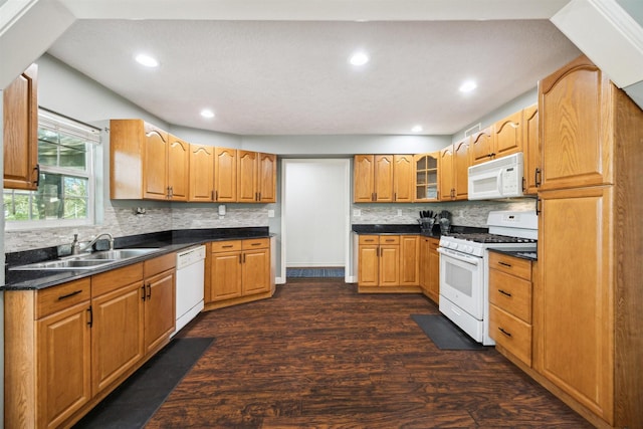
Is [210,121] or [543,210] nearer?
[543,210]

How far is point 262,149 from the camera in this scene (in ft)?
13.6

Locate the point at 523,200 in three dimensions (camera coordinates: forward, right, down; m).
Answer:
(2.75, 2.15, -0.15)

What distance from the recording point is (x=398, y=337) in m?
2.54

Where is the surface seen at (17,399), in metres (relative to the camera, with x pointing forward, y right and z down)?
(1.28, -1.51, 0.92)

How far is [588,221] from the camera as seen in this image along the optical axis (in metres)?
1.48

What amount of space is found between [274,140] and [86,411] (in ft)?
11.8

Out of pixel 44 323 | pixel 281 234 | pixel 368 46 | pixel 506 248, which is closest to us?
pixel 44 323

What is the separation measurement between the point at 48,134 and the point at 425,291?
176 inches

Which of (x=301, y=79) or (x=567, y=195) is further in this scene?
(x=301, y=79)

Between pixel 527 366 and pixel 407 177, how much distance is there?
2.84 m

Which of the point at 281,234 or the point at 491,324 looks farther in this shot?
the point at 281,234

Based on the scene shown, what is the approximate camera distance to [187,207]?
3.81 metres

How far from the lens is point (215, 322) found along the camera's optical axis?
2.92 metres

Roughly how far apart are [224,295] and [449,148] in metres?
3.67

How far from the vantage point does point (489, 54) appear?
2.01m

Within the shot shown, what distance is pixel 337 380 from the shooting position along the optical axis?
1.89 metres

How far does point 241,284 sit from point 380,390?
7.39 feet

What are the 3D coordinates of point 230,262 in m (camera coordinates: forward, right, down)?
(3.39, -1.19, 0.63)

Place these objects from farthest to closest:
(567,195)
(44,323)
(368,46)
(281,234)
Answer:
(281,234), (368,46), (567,195), (44,323)

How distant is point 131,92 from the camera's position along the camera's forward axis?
2.67 meters

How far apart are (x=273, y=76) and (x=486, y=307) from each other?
9.37 ft

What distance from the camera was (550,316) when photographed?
1.73 meters
